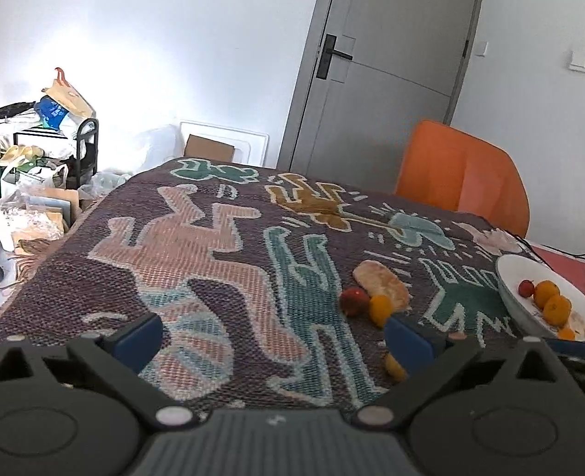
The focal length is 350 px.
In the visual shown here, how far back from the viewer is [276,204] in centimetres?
44.1

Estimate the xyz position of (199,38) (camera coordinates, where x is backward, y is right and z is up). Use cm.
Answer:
(-143.4, -44.3, 97.8)

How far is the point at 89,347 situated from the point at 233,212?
1.065ft

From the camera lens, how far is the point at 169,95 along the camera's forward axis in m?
1.555

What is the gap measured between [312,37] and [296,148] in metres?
0.584

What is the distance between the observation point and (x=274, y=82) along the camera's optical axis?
5.169 feet

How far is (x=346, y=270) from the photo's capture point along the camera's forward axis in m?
0.343

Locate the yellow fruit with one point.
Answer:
[395,366]

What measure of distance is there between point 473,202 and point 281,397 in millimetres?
899

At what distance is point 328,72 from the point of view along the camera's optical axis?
5.136 ft

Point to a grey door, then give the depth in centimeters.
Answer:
[390,59], 154.8 centimeters

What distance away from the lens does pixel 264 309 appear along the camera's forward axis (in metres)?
0.262

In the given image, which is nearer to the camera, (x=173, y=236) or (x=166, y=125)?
(x=173, y=236)

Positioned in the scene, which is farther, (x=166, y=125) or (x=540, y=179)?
(x=166, y=125)

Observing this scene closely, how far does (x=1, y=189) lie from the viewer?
3.925ft

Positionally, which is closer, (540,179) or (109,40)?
(540,179)

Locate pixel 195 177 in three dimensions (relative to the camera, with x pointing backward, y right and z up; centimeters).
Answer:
(-45.0, -13.2, 8.2)

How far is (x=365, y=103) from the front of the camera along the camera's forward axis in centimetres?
165.5

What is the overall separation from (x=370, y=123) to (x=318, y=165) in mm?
359

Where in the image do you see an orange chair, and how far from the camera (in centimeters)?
(462, 177), 88.3 centimeters
